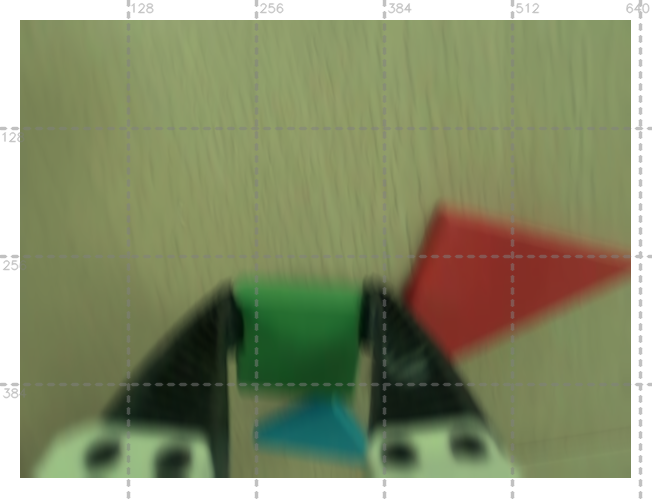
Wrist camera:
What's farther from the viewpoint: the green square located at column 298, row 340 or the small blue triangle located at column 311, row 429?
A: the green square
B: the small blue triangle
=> B
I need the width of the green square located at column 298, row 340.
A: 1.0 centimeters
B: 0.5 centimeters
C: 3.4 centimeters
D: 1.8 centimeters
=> C
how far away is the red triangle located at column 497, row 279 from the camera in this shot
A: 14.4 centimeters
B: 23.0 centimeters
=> A
